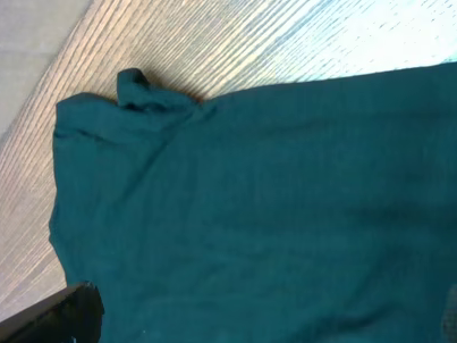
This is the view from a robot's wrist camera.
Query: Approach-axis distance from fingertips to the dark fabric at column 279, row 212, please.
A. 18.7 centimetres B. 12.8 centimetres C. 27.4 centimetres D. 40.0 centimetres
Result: A
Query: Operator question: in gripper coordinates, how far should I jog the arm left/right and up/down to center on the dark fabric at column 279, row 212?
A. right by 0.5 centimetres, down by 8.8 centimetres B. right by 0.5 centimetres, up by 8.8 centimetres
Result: A
